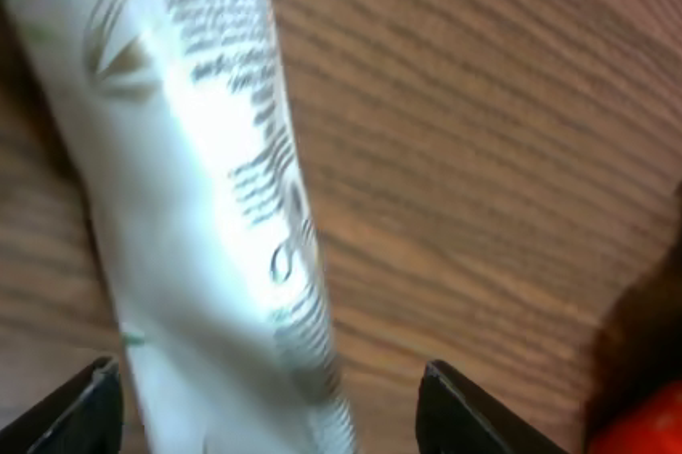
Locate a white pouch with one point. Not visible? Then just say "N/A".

211,185

